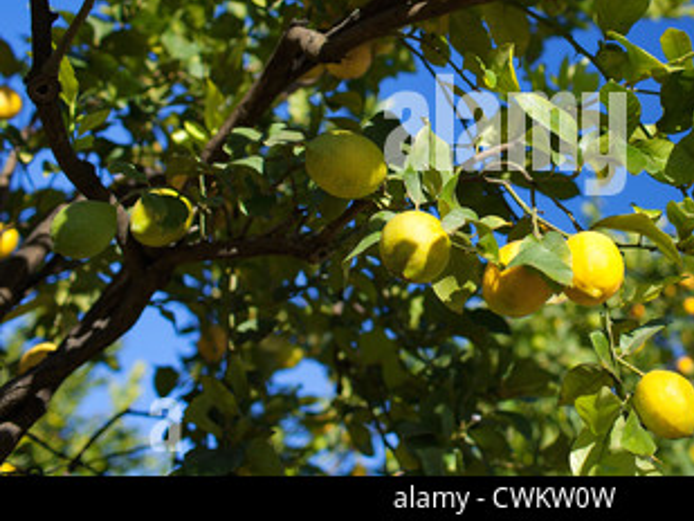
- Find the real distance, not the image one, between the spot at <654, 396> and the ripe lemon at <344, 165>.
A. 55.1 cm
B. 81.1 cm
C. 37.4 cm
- C
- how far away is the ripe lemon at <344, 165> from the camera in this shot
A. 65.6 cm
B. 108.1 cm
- B
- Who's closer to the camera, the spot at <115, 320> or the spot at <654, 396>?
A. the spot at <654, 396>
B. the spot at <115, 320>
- A
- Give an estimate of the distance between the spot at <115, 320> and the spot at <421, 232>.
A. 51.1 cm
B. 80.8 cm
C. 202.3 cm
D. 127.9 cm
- A
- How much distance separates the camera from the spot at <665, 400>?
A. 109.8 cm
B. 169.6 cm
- A
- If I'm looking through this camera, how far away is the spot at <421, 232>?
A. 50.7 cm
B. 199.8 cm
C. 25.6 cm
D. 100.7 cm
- D
